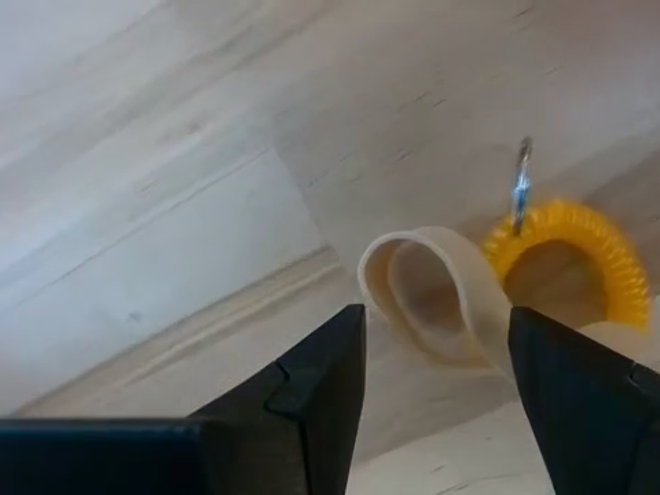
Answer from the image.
Prompt: Give the two-axis move, ignoring depth, that centers the gripper on the yellow coil near column 561, row 220.
Response: Move 3.4 cm to the right and 2.2 cm up.

Prompt: How far does the hand have to reach forward to get level with the yellow coil near column 561, row 220?
Response: Approx. 1.8 cm.

